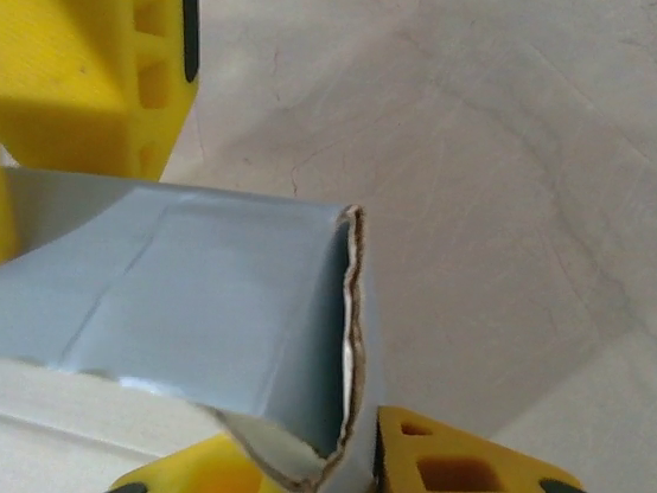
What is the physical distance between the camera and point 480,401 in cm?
16.8

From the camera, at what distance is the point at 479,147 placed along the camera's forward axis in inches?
9.24

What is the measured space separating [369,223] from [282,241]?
158mm

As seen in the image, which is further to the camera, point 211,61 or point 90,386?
point 211,61

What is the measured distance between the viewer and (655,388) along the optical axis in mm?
163

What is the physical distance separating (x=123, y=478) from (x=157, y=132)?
0.202 feet

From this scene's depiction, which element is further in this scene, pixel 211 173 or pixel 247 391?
pixel 211 173

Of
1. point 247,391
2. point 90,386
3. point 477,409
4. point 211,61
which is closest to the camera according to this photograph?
point 247,391

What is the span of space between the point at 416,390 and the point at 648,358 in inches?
3.41

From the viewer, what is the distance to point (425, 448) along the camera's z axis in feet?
0.233

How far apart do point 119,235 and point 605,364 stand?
0.575 ft

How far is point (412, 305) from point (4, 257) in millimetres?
154

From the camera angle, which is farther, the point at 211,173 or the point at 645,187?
the point at 211,173

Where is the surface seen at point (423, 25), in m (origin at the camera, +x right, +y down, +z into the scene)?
(0.060, -0.139, 0.295)

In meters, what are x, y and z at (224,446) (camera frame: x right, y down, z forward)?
(-0.017, 0.032, 0.074)

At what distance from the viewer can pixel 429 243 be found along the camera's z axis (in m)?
0.208

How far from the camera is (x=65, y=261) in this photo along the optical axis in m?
0.062

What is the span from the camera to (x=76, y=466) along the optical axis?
174 millimetres

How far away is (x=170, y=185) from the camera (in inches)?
2.76

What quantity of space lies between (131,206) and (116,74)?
0.029 metres

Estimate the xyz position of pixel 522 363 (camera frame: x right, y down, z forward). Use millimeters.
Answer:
(74, 44, 174)

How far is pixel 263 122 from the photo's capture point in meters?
0.265

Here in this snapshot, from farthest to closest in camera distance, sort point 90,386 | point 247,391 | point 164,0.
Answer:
point 90,386
point 164,0
point 247,391
